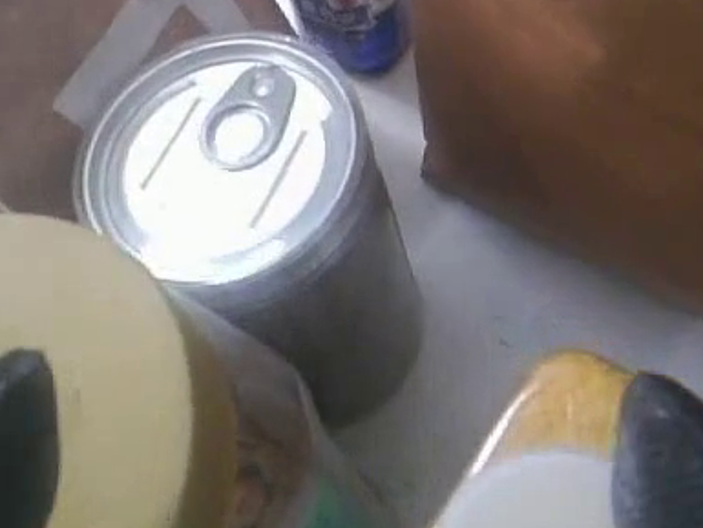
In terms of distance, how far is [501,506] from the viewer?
0.434 ft

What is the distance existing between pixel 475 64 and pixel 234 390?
10.8 centimetres

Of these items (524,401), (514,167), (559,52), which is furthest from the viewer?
(514,167)

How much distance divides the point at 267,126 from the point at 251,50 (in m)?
0.023

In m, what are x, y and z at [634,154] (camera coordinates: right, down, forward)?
(0.066, -0.025, 0.208)

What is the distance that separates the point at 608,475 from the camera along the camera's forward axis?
0.131 meters

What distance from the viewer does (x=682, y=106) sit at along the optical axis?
18.2cm

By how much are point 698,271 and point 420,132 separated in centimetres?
13.5

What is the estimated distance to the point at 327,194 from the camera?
0.206 metres

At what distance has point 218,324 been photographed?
183 millimetres

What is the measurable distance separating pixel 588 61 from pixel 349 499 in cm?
11.6

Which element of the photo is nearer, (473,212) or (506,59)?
(506,59)

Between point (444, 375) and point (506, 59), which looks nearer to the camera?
point (506, 59)

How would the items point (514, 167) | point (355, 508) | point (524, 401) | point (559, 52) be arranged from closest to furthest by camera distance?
point (524, 401) < point (559, 52) < point (355, 508) < point (514, 167)

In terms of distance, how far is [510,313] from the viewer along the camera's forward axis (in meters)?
0.310

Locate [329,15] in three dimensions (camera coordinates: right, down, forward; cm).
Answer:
(-0.8, -8.8, 31.4)

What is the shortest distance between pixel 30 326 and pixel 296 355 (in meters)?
0.091

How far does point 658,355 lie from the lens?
0.295 metres

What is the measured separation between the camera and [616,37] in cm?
17.8

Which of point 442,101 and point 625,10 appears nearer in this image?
point 625,10

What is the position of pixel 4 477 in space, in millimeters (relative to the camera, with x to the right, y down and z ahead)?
(-39, 24, 103)

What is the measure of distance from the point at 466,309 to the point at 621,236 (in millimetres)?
74

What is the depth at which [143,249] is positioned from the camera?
209 millimetres
